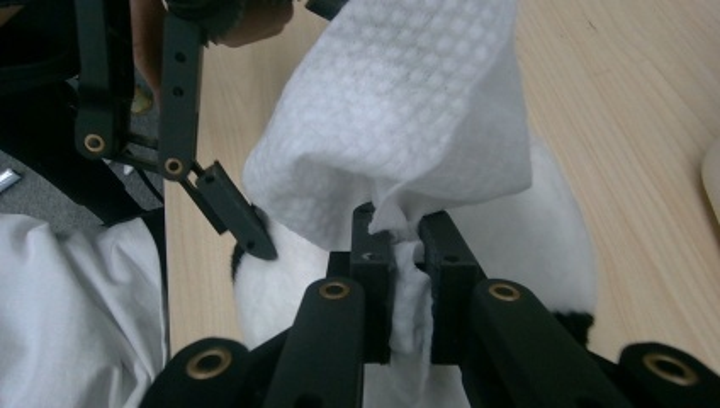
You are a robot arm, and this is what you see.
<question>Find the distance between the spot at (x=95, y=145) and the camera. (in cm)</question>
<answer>Maybe 11.2cm.</answer>
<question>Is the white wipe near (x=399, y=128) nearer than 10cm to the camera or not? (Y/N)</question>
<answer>Y</answer>
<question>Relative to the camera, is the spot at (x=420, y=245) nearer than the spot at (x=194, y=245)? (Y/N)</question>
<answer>Y</answer>
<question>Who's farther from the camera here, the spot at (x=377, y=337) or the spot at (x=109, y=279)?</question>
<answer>The spot at (x=109, y=279) is the more distant one.</answer>
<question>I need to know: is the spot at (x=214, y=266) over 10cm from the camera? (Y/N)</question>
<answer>Y</answer>
